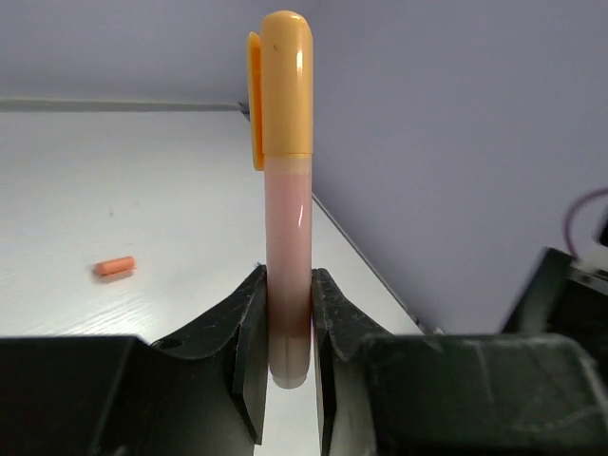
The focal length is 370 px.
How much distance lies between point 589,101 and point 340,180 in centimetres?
49.0

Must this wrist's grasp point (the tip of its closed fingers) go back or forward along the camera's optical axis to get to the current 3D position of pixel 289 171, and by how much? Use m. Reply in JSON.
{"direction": "back", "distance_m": 0.042}

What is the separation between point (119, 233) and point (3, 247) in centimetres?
12.5

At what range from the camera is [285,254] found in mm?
114

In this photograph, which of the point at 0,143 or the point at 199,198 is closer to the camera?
the point at 0,143

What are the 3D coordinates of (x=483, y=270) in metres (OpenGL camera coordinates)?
(0.372, -0.078, -0.780)

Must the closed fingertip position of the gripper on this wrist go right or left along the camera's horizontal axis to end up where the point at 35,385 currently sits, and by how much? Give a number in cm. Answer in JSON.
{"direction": "left", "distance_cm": 1.8}

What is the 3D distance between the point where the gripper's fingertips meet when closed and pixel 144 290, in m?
0.379

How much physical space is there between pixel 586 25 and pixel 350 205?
532 mm

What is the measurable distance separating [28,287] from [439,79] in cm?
74.4

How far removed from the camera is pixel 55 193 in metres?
0.470

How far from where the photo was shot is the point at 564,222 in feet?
2.238

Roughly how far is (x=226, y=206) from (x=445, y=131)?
0.459 meters

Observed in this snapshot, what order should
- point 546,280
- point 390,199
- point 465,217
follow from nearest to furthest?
1. point 546,280
2. point 465,217
3. point 390,199

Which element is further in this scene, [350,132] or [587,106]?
[350,132]

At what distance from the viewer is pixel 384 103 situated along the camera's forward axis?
795mm

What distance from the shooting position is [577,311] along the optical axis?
266 mm

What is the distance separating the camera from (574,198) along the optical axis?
26.15 inches

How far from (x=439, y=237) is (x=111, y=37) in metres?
0.708

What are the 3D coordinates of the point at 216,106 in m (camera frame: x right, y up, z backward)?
(-0.209, 0.292, -0.853)

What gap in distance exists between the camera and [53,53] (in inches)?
20.59

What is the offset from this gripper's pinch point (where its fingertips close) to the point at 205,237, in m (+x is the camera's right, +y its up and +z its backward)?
(-0.154, 0.011, -0.437)

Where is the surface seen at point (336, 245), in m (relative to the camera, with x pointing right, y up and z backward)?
(0.066, -0.026, -0.817)

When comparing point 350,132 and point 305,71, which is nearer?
point 305,71

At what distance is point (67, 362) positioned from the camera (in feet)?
0.108

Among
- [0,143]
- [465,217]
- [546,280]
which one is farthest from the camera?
[465,217]

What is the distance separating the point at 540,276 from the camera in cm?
26.4
